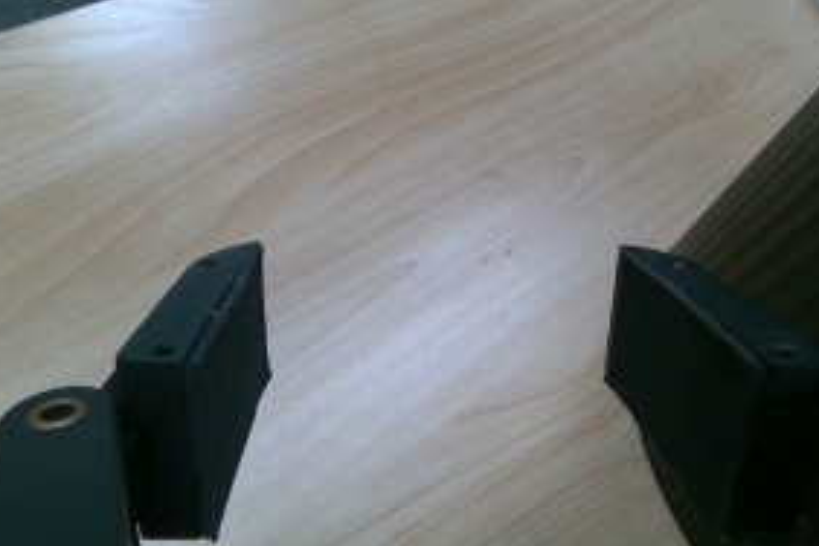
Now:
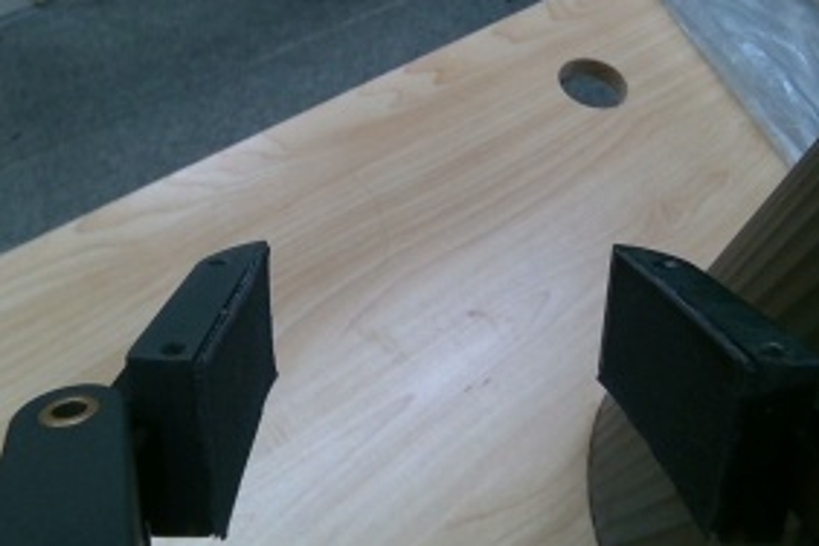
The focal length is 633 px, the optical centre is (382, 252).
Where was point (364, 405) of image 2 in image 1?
[355, 269]
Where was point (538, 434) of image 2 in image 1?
[571, 315]
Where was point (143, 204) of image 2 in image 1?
[85, 24]
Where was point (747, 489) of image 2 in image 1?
on the gripper
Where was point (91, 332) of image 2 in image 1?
[6, 163]
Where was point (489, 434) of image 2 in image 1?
[511, 311]
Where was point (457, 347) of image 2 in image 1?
[472, 210]
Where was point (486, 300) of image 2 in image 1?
[508, 161]
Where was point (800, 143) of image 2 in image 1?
out of view
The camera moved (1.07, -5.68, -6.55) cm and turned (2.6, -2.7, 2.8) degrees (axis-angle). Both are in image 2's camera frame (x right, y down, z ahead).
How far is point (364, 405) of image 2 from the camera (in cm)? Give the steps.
Same point in image 1: (355, 269)
Lens distortion: small
Corrected for the turn = (355, 269) rotated by (-2.6, 2.7, -2.8) degrees = (386, 298)
Shift in y = 298 - 405 = -107 px
Pixels from centre = 298 - 252 = 46 px
Depth = (focal length * move down - pixels from centre * move ahead) / shift = (633 * (-5.68) - 46 * (-6.55)) / (-107) = (-3595.44 - (-301.3)) / (-107) = -3294.14 / (-107) = 30.8 cm
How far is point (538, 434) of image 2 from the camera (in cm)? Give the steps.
Same point in image 1: (571, 315)
Lens distortion: small
Corrected for the turn = (571, 315) rotated by (-2.6, 2.7, -2.8) degrees = (609, 335)
Shift in y = 335 - 434 = -99 px
Pixels from centre = 335 - 252 = 83 px
Depth = (focal length * move down - pixels from centre * move ahead) / shift = (633 * (-5.68) - 83 * (-6.55)) / (-99) = (-3595.44 - (-543.65)) / (-99) = -3051.79 / (-99) = 30.8 cm
